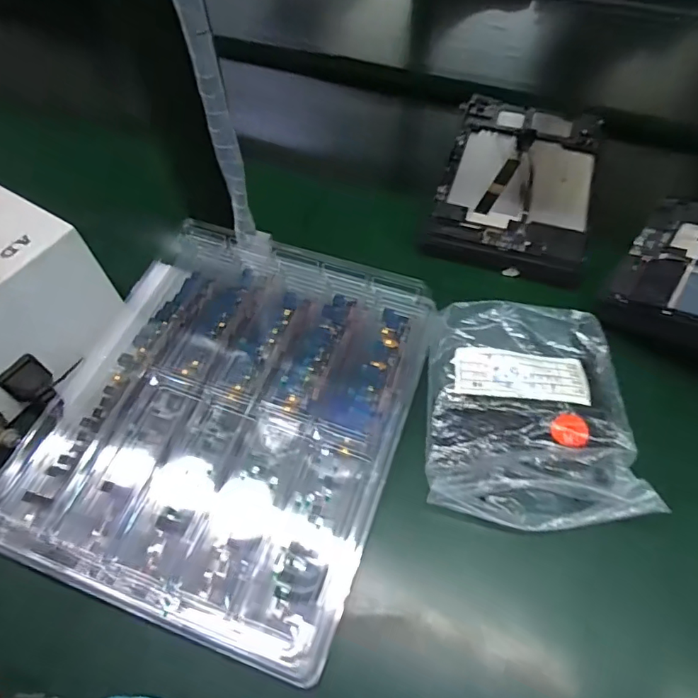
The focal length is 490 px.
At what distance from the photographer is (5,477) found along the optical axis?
0.999 feet

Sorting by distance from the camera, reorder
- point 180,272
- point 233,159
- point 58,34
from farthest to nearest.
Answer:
point 58,34 → point 180,272 → point 233,159

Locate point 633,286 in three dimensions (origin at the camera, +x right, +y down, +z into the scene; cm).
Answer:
(22.3, -4.9, 38.4)

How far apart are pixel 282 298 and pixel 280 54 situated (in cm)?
51.3

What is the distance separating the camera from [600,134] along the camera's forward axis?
52.3cm

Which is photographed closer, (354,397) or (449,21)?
(354,397)

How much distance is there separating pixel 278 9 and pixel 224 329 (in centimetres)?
103.4

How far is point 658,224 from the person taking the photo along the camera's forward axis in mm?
423

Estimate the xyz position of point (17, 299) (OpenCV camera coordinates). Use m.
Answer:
(-0.223, -0.034, 0.330)

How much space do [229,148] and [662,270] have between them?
0.349 metres

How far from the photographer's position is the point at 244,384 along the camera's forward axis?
0.358 meters

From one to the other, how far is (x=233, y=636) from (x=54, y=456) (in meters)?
0.173

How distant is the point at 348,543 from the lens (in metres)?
0.300

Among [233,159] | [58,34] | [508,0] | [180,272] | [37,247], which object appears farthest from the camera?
[58,34]

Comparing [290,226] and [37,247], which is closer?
[37,247]

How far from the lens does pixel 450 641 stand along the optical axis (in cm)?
29.7

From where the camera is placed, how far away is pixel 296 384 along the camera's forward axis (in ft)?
1.165

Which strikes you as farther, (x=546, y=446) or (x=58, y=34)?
(x=58, y=34)

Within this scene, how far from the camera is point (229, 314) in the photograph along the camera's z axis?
0.388 metres

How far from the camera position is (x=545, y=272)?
438mm

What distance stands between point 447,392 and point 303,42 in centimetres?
113.9

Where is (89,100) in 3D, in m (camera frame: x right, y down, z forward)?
(-0.655, -0.628, 1.236)

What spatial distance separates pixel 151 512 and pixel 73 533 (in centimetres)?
4.8
